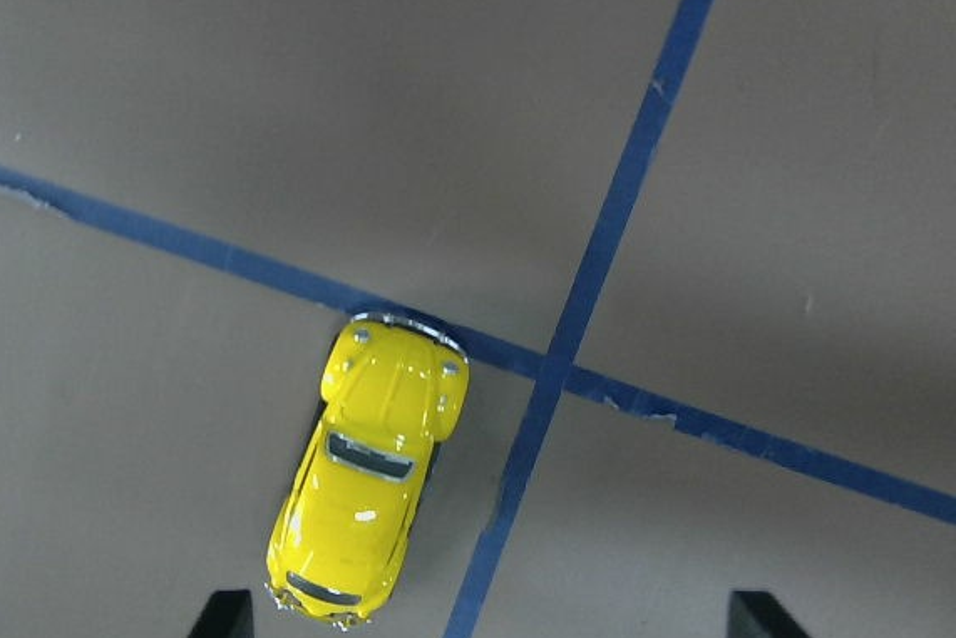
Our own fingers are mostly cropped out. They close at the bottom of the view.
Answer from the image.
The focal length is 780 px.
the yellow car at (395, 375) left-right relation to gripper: left
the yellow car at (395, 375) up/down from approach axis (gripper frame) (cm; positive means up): 3.2
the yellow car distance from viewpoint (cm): 25.2
